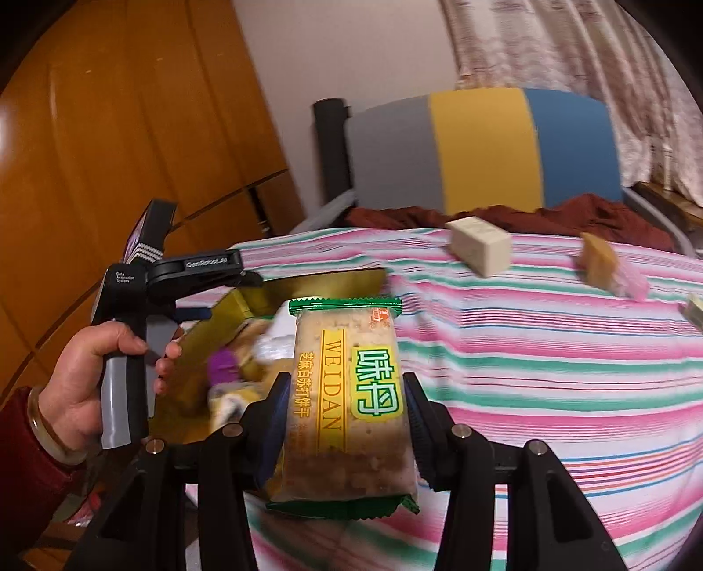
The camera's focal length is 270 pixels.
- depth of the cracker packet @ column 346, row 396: 4.1 inches
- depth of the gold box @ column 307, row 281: 14.9 inches
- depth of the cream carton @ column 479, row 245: 12.6 inches
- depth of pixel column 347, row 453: 3.5 inches
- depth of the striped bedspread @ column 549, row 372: 7.5 inches
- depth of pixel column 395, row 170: 37.1 inches
